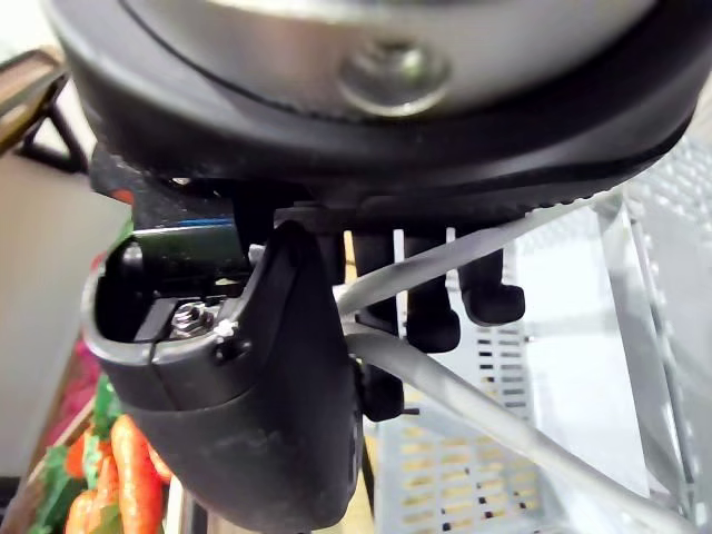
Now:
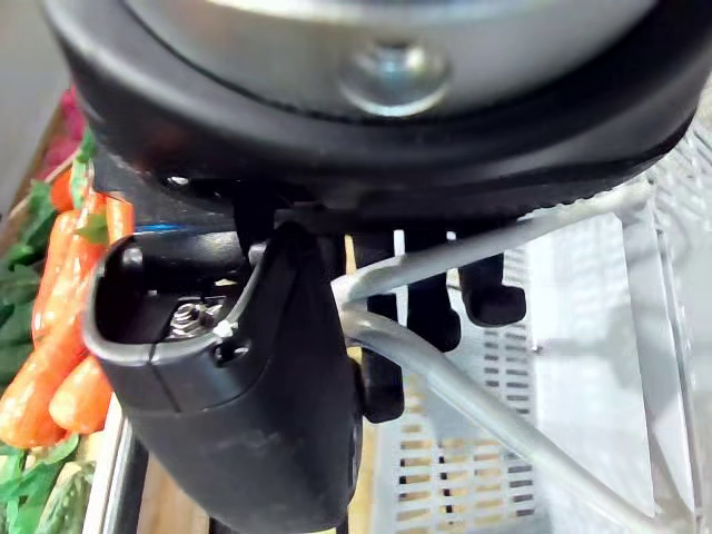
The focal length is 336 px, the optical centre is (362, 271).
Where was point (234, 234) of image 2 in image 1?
moved
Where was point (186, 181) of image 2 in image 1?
on the gripper
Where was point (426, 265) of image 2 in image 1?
moved
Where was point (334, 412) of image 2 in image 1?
on the gripper
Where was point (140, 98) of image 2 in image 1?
on the gripper
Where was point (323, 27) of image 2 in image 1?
moved
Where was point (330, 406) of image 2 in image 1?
on the gripper
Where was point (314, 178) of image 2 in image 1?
on the gripper
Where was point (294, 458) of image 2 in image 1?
on the gripper
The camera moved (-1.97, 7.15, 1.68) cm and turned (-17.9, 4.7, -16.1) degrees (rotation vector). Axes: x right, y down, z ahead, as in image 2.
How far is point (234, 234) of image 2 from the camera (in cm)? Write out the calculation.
In image 1: it moved, so can't triangulate
Depth ≈ 5.9 cm
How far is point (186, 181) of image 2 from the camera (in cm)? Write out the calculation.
In image 1: it moves with the camera, so can't triangulate
Depth ≈ 5.7 cm
